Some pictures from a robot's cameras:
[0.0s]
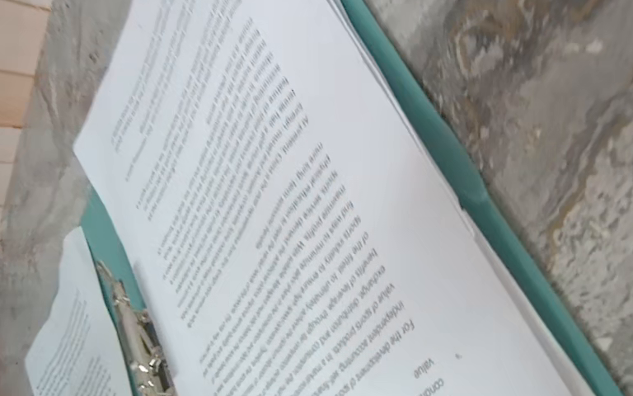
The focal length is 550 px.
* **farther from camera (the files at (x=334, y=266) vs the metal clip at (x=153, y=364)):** The metal clip
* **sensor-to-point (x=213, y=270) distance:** 281 mm
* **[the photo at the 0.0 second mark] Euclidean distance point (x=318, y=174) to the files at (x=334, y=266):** 33 mm
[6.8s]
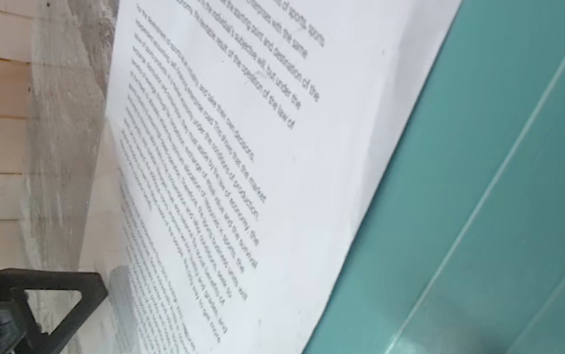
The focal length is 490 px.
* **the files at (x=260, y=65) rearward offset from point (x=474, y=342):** 66 mm
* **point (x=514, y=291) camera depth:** 85 mm
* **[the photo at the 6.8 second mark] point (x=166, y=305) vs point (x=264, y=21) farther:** Point (x=166, y=305)
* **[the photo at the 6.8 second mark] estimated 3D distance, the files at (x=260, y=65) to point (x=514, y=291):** 101 mm
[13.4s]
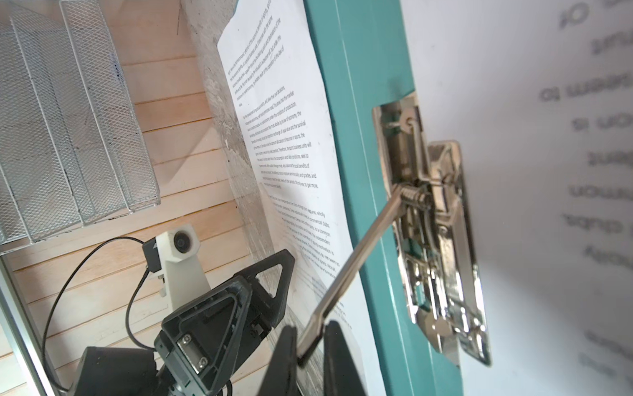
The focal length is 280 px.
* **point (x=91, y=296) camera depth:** 567 mm
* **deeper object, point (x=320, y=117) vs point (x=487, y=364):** Point (x=320, y=117)
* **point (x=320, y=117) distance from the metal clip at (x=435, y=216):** 81 mm
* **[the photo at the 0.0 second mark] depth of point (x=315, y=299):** 214 mm
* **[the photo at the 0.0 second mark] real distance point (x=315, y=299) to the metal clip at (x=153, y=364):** 163 mm
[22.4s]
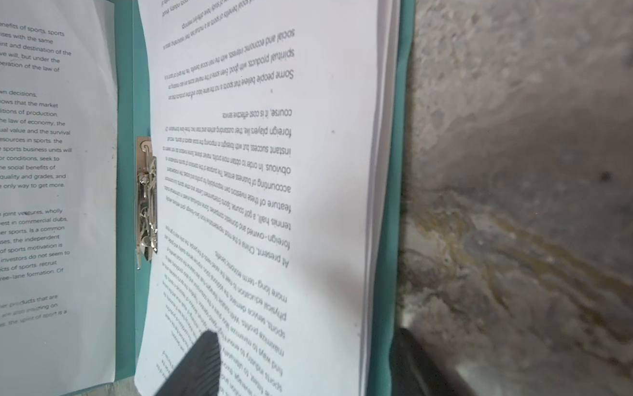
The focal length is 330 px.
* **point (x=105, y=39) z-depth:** 237 mm
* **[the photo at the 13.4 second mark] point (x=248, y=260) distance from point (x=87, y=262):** 329 mm
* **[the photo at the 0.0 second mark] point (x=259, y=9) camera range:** 240 mm
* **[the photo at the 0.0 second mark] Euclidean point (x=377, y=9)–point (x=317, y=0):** 31 mm
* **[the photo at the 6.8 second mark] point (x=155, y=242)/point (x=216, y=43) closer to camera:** Point (x=216, y=43)
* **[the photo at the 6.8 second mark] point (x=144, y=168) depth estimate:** 244 mm
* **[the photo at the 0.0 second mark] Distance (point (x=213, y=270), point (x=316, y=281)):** 83 mm
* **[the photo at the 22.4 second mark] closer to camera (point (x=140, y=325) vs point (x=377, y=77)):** Point (x=377, y=77)
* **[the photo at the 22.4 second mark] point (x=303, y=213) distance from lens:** 122 mm
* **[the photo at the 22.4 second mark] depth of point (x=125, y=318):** 272 mm
